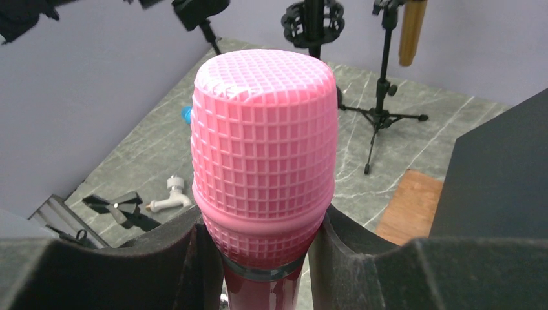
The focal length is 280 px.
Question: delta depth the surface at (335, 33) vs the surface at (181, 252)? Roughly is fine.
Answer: 40 centimetres.

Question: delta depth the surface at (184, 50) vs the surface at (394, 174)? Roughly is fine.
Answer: 35 centimetres.

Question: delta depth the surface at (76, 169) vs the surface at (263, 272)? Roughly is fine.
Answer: 68 centimetres.

